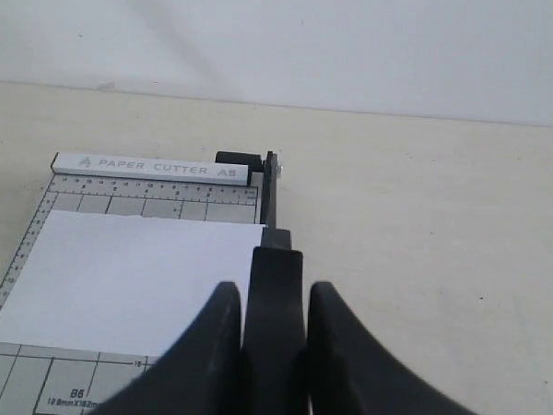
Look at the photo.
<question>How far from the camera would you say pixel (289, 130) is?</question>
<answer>Looks like 47.5 centimetres.</answer>
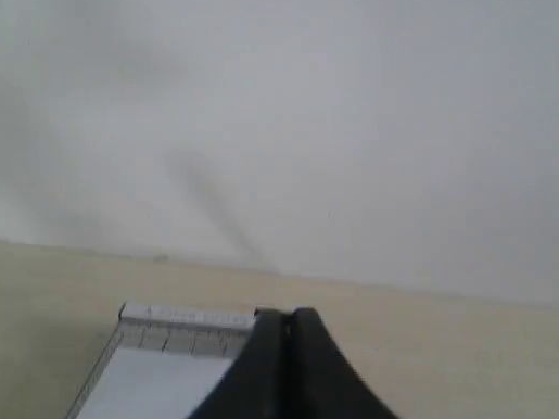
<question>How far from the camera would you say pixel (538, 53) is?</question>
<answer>Looks like 49.5 centimetres.</answer>
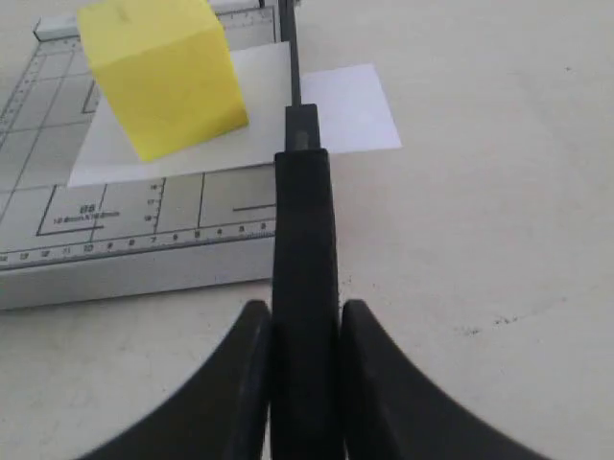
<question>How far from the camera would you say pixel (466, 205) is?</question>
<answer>Looks like 24.4 centimetres.</answer>
